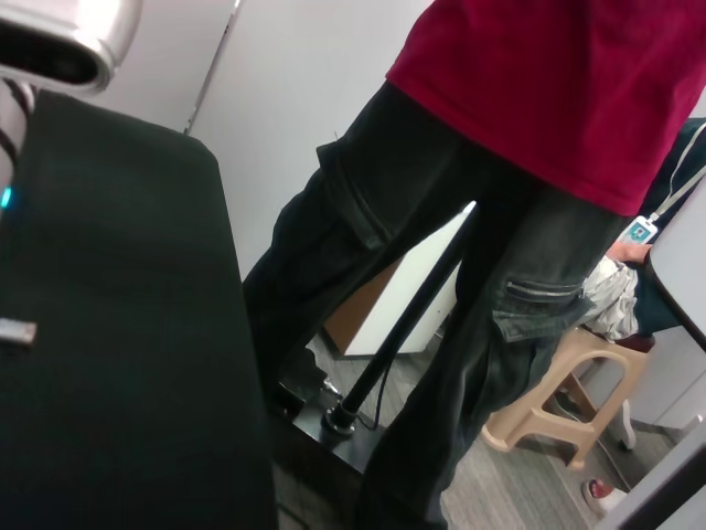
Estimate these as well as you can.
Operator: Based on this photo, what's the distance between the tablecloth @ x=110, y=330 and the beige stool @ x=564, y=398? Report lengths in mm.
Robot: 1767 mm
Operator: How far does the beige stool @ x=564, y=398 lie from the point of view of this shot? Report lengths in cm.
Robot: 198.8 cm
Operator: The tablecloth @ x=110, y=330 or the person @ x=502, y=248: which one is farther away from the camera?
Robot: the person
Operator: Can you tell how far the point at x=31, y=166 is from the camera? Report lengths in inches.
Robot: 22.1 in
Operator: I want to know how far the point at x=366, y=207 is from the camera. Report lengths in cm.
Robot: 91.5 cm
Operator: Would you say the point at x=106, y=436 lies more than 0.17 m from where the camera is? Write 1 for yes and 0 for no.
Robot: 1
